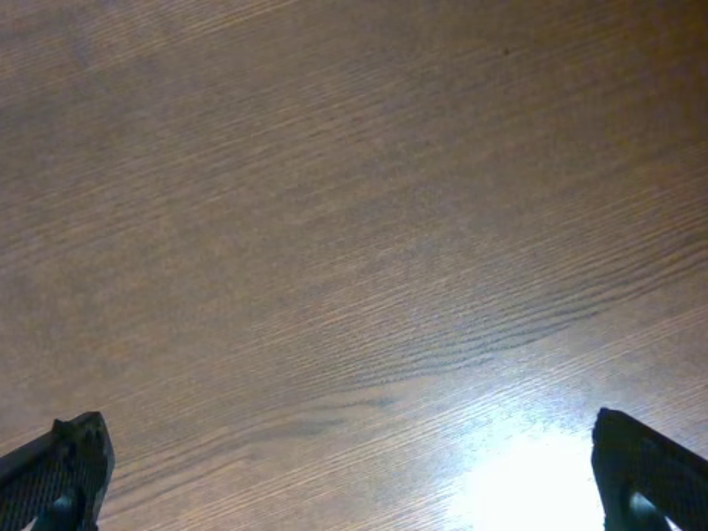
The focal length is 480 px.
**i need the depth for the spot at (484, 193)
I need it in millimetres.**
334 millimetres

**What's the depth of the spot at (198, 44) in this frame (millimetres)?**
317 millimetres

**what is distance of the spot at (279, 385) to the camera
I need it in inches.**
12.5 inches

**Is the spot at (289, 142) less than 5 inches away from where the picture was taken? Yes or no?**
No

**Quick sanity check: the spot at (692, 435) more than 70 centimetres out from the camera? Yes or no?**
No

